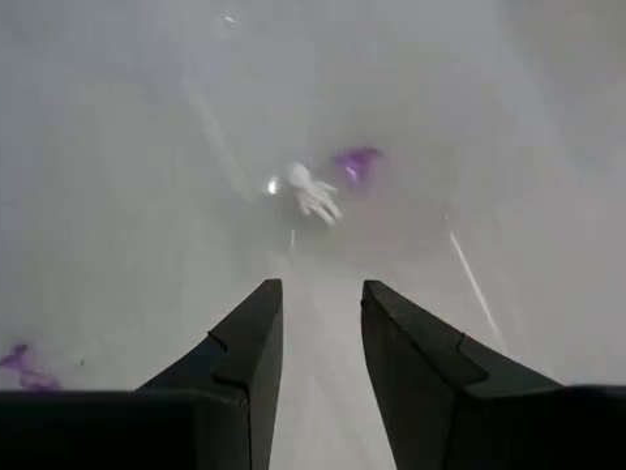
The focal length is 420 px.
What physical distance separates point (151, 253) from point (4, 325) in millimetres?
106

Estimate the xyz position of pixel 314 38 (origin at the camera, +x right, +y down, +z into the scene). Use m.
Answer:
(0.001, -0.098, 0.211)

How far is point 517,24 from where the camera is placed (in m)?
0.204

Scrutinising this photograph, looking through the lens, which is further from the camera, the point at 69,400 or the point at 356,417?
the point at 356,417

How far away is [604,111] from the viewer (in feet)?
0.678

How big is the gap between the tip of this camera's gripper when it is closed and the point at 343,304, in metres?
0.120

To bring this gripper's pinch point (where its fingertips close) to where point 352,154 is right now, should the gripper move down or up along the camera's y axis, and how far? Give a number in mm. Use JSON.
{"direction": "up", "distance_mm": 59}

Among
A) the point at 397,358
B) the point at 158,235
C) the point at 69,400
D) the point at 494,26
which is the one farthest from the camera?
the point at 158,235

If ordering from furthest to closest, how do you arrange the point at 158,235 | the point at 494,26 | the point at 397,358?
the point at 158,235 → the point at 494,26 → the point at 397,358

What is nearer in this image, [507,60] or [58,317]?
[507,60]

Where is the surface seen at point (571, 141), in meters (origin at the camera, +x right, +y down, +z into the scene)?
(0.125, -0.045, 0.209)

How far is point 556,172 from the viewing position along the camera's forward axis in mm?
212

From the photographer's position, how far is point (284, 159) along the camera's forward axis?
8.65 inches

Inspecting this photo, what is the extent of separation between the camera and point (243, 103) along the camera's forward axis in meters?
0.217

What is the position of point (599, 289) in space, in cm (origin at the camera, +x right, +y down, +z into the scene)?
(14.3, 2.7, 21.8)

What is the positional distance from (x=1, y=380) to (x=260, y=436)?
10.28 inches

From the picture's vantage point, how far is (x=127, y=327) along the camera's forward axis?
23.8 centimetres

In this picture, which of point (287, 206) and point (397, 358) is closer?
point (397, 358)

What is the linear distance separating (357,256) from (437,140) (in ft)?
0.231

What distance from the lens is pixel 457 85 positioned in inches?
8.25

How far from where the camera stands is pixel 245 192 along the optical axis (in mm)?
223

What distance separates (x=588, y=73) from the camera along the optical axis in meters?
0.205

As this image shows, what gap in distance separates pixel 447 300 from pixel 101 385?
204 millimetres

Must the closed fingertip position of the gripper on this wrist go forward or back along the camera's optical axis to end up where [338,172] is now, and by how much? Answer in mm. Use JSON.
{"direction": "forward", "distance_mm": 109}

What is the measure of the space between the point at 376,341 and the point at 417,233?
134 millimetres

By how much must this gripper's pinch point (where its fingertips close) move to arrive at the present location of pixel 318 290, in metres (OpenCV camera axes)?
(-0.002, 0.012, 0.118)

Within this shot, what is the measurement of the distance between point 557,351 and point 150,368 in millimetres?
221
